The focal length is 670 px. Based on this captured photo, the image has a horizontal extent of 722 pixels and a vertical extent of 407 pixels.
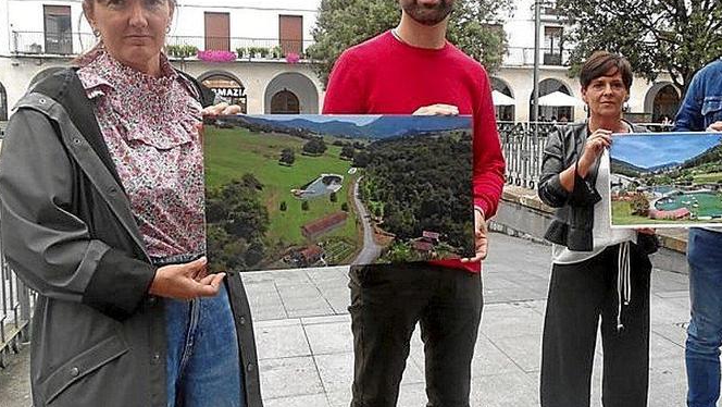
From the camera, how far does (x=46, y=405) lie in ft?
5.51

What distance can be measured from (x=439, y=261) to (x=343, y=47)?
21.2 metres

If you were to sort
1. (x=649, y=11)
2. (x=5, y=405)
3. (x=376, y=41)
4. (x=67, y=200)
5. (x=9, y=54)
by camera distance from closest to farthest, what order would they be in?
(x=67, y=200) < (x=376, y=41) < (x=5, y=405) < (x=649, y=11) < (x=9, y=54)

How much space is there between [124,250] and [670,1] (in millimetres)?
10663

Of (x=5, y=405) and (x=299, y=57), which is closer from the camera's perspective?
(x=5, y=405)

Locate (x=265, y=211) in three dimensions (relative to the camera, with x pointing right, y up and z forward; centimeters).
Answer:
(-25, -2, 182)

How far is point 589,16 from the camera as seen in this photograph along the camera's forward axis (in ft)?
35.8

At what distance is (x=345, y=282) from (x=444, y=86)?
4.40 metres

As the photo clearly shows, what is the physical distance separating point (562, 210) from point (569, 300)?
39 cm

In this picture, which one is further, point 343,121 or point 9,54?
point 9,54

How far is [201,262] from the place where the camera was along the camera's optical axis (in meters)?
1.70

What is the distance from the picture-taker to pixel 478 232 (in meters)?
2.12

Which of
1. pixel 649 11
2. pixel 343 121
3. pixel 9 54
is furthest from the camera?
pixel 9 54

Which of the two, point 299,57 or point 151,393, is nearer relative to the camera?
point 151,393

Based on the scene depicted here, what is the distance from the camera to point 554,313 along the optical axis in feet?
9.63

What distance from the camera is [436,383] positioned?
238 centimetres

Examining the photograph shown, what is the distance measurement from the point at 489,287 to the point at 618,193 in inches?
149

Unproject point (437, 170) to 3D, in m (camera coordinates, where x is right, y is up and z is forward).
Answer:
(0.23, 0.10, 1.96)

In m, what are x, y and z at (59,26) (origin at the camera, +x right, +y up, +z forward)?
(-13.67, 8.04, 31.25)

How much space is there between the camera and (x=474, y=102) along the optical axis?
2328 millimetres

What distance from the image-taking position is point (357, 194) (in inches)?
75.9

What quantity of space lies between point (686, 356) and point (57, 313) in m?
2.62

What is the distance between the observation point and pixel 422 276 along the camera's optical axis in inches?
88.3
